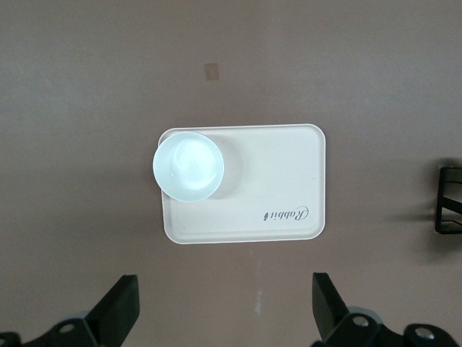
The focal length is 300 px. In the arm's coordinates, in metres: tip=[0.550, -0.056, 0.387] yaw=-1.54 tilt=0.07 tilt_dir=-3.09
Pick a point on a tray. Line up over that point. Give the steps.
Tray: pixel (281, 179)
Spot straight below the gripper: (239, 167)
Gap right in the picture: about 0.078 m
Gap up in the picture: about -0.023 m
Picture right, in the arm's axes = (cos(yaw), sin(yaw)) = (cos(-1.54), sin(-1.54)) = (0.031, -1.000)
Picture up, in the arm's axes = (-sin(yaw), cos(yaw)) = (1.000, 0.031)
Move = gap right * picture right + gap up * picture up = 0.078 * (0.031, -1.000) + (-0.023) * (1.000, 0.031) = (-0.021, -0.079) m
New position = tip + move = (0.550, -0.056) + (-0.021, -0.079) = (0.529, -0.135) m
Length of the move = sqrt((-0.021)^2 + (-0.079)^2) = 0.082 m
Lined up before the move (within 0.02 m)? 0.082 >= 0.02, so no
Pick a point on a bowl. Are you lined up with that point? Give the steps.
Bowl: pixel (187, 166)
Spot straight below the gripper: (239, 167)
Gap right in the picture: about -0.094 m
Gap up in the picture: about 0.007 m
Picture right, in the arm's axes = (cos(yaw), sin(yaw)) = (cos(-1.54), sin(-1.54)) = (0.031, -1.000)
Picture up, in the arm's axes = (-sin(yaw), cos(yaw)) = (1.000, 0.031)
Move = gap right * picture right + gap up * picture up = -0.094 * (0.031, -1.000) + 0.007 * (1.000, 0.031) = (0.004, 0.094) m
New position = tip + move = (0.550, -0.056) + (0.004, 0.094) = (0.554, 0.038) m
Length of the move = sqrt(0.004^2 + 0.094^2) = 0.094 m
Lined up (within 0.02 m)? 0.094 >= 0.02, so no
